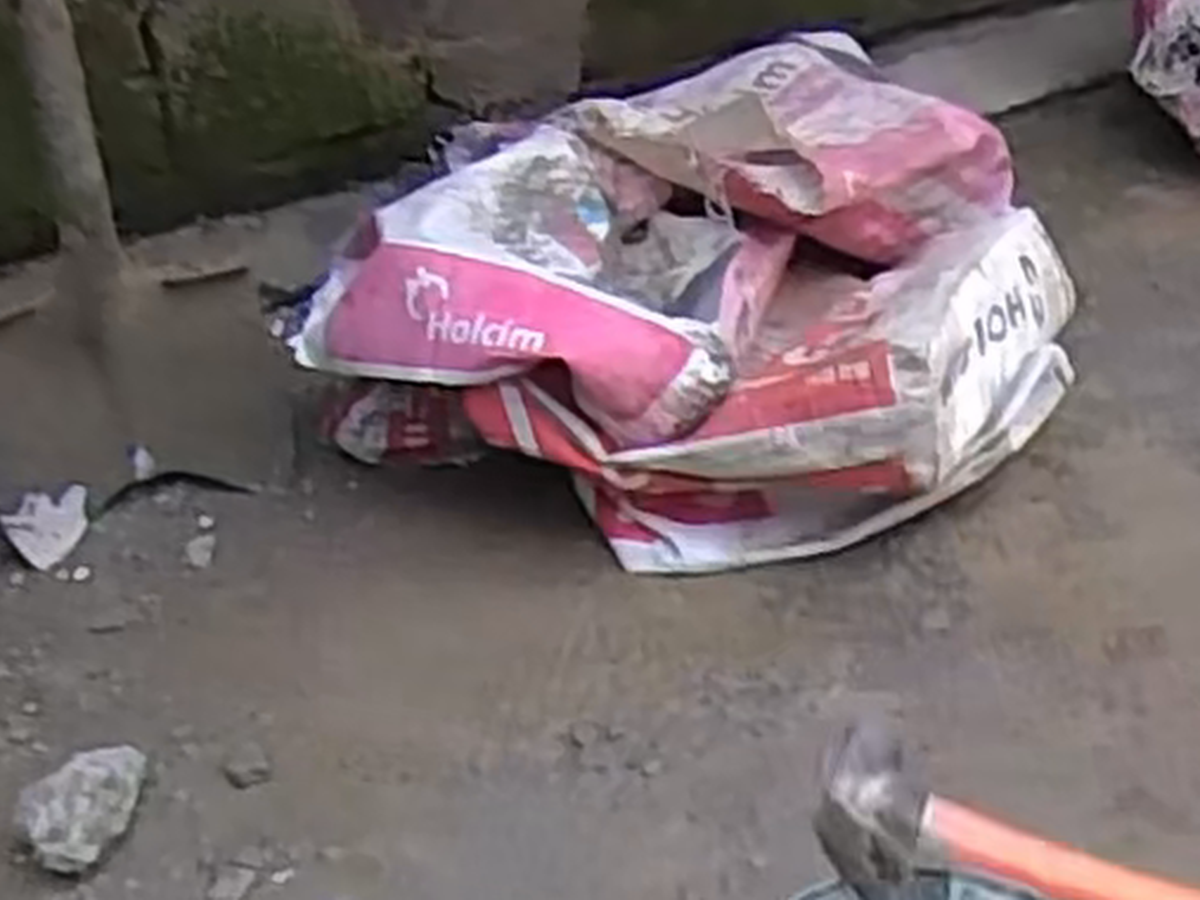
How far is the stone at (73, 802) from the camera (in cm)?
89.3
